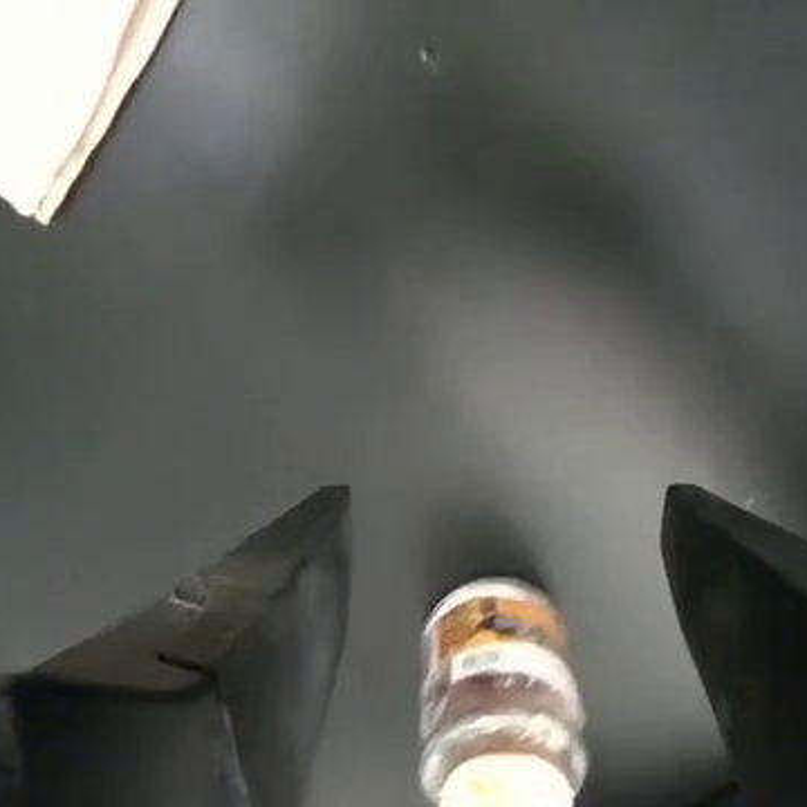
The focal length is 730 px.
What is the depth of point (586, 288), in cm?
17.7
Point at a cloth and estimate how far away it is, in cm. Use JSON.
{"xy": [3, 77], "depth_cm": 15.4}
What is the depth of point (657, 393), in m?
0.19
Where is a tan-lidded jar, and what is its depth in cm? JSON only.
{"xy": [501, 709], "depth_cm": 16.7}
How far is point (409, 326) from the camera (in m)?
0.18
